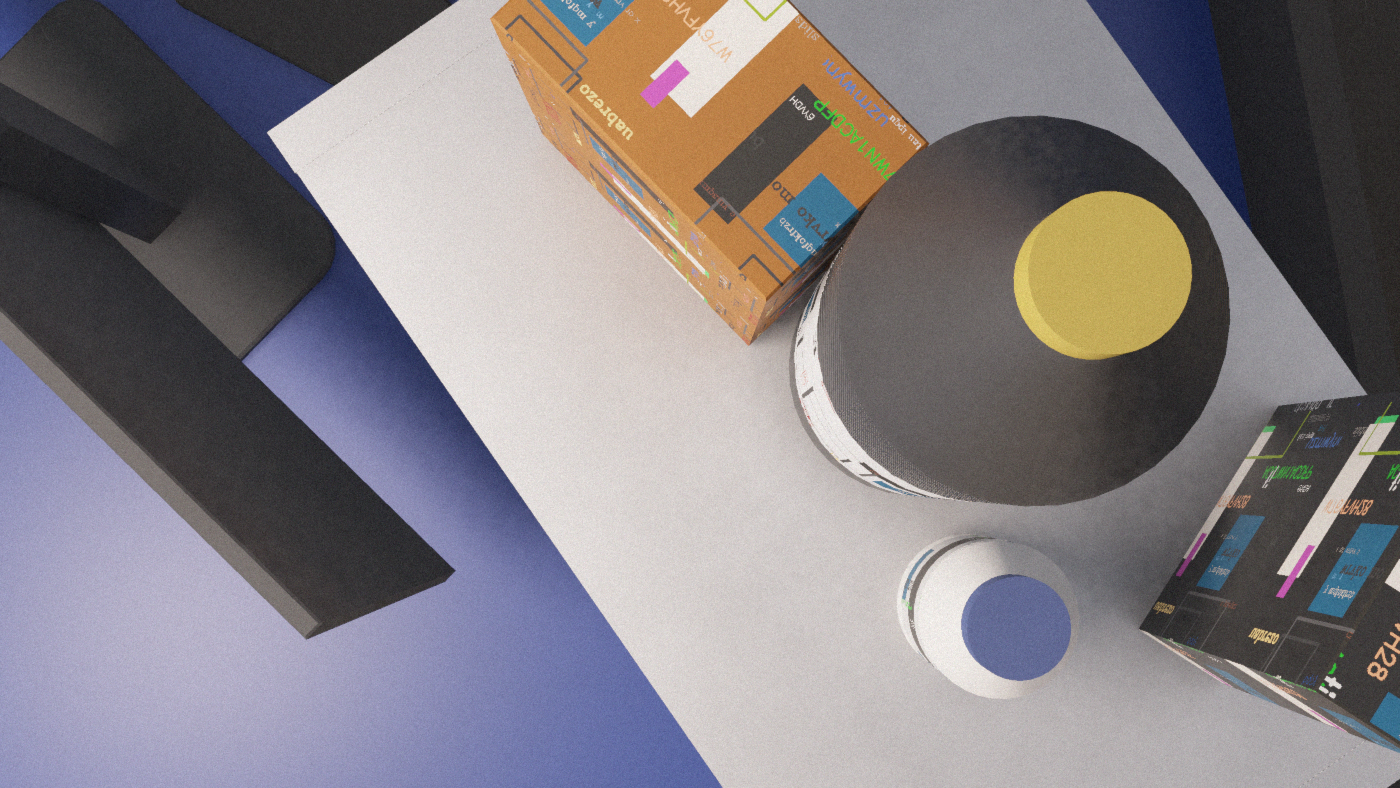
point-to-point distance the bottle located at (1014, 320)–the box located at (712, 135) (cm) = 15
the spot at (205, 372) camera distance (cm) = 88
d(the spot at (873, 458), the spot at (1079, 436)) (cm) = 11
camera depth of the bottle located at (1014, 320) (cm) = 37
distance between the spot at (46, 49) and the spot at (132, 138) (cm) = 7
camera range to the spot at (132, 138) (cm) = 109
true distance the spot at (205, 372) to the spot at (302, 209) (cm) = 23
